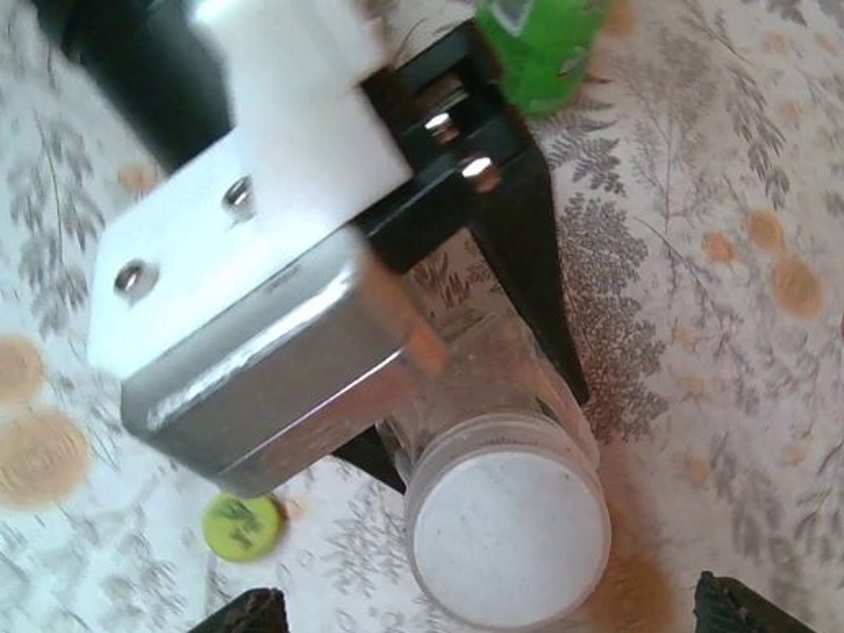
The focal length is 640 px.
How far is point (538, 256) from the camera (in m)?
0.150
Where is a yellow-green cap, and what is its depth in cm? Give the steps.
Position in the image: (241, 525)
Endpoints: (201, 525), (280, 531)
Apparent size = √((280 - 201)² + (531 - 525)²) = 79 px
Physical size ≈ 3.2 cm
Depth = focal length · physical size / apparent size = 640 · 3.2 / 79 = 25.9 cm
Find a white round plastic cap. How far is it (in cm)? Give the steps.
Position in the image: (512, 532)
Endpoints: (410, 537), (610, 537)
Apparent size = 610 - 410 = 200 px
Physical size ≈ 3.7 cm
Depth = focal length · physical size / apparent size = 640 · 3.7 / 200 = 11.8 cm
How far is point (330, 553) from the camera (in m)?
0.275
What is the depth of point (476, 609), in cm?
12.0
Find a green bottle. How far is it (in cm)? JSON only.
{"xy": [539, 40], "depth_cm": 31.4}
